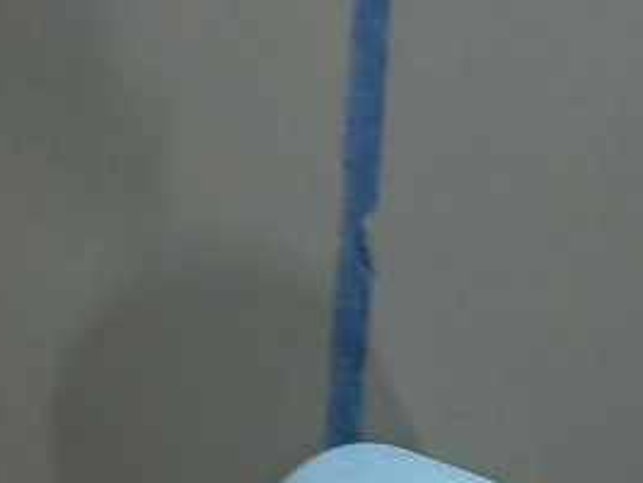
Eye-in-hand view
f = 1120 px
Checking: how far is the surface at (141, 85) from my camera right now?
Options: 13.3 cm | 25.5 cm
25.5 cm
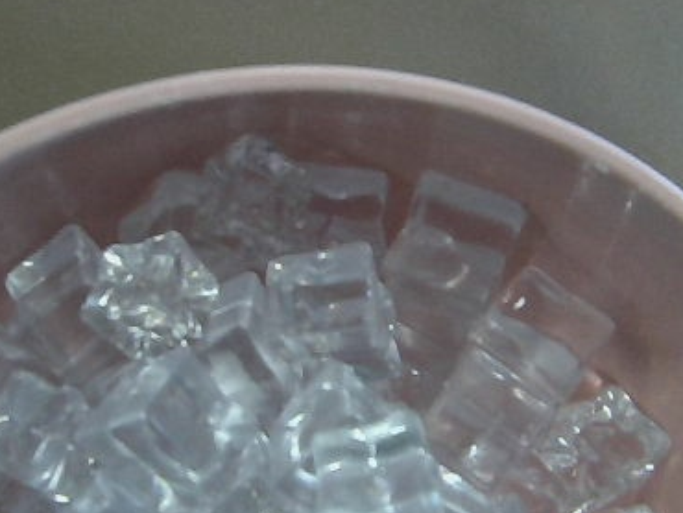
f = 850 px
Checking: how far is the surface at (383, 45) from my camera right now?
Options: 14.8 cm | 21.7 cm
21.7 cm
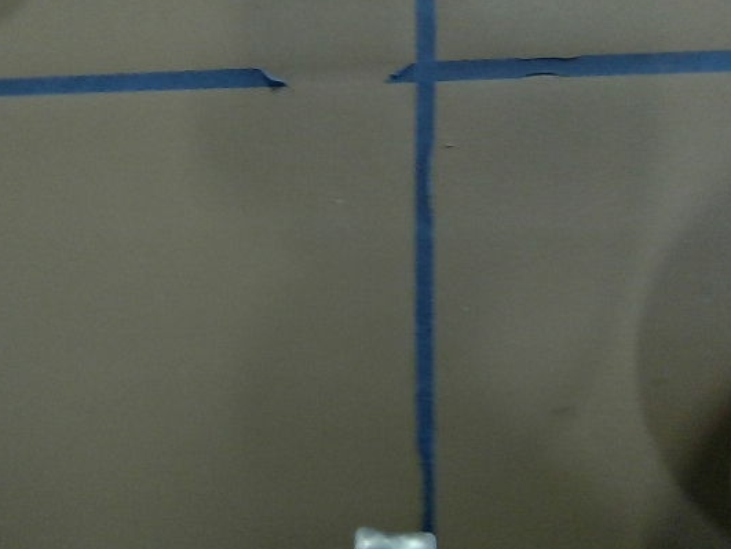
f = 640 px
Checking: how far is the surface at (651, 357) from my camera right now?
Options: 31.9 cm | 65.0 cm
31.9 cm
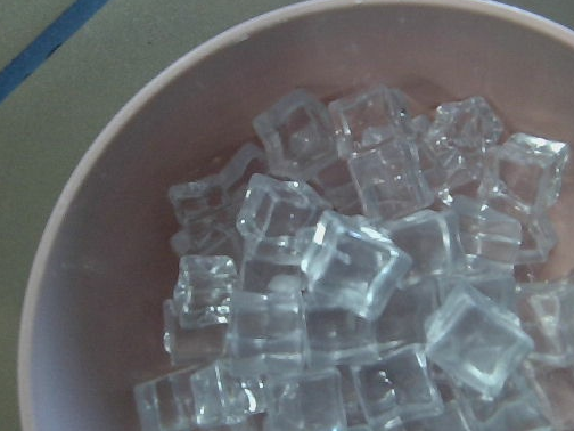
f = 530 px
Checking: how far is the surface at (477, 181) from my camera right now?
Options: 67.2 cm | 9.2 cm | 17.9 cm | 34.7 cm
17.9 cm
